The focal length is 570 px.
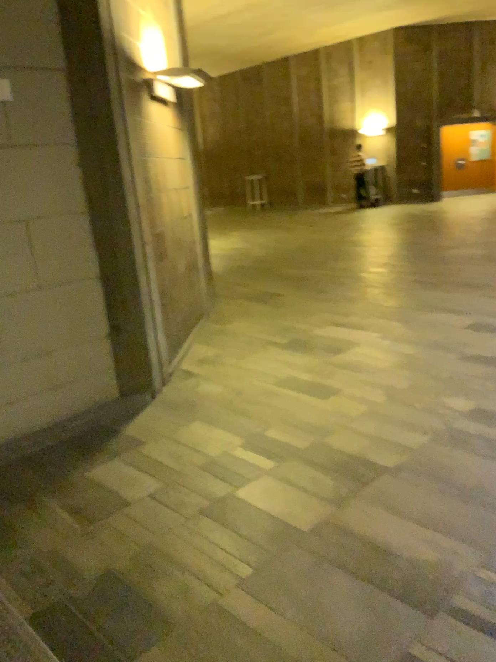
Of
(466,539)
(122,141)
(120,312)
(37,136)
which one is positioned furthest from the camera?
(120,312)

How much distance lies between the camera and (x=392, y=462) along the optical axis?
2789 millimetres

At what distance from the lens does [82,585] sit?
2.12m

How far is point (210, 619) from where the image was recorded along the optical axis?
1.90 meters

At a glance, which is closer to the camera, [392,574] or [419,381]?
[392,574]

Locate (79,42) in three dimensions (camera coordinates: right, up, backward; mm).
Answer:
(-954, 1636, -3229)

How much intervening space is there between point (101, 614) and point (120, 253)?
7.21ft

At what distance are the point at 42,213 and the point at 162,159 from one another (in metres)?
1.24

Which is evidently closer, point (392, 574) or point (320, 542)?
point (392, 574)

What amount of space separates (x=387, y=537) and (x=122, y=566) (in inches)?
40.5

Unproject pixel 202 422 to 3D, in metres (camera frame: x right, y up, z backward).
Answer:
(-0.27, -0.55, -3.44)

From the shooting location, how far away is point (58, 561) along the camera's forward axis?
7.46ft

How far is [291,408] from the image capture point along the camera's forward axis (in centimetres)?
352

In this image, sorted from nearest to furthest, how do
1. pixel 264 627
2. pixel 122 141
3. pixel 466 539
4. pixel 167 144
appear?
pixel 264 627, pixel 466 539, pixel 122 141, pixel 167 144

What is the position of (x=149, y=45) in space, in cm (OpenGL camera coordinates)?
(-66, 192, -382)

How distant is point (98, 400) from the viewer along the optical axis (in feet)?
12.2

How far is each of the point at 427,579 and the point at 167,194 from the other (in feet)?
10.9

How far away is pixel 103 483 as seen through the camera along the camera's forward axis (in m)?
2.83

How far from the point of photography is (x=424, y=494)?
250 centimetres

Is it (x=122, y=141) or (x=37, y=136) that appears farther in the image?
(x=122, y=141)

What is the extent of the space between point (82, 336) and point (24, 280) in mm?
514

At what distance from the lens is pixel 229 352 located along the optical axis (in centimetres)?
468

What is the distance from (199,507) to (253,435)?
73 centimetres
